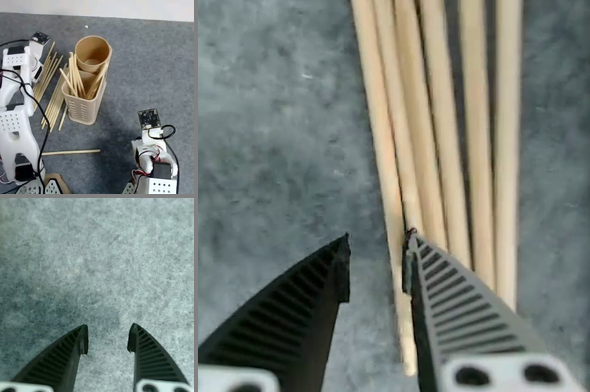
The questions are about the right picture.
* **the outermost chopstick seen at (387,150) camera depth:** 11.9 cm
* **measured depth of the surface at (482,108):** 11.3 cm
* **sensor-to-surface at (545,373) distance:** 7.8 cm
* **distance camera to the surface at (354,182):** 12.4 cm
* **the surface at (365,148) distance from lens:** 12.1 cm
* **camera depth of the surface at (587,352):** 13.6 cm
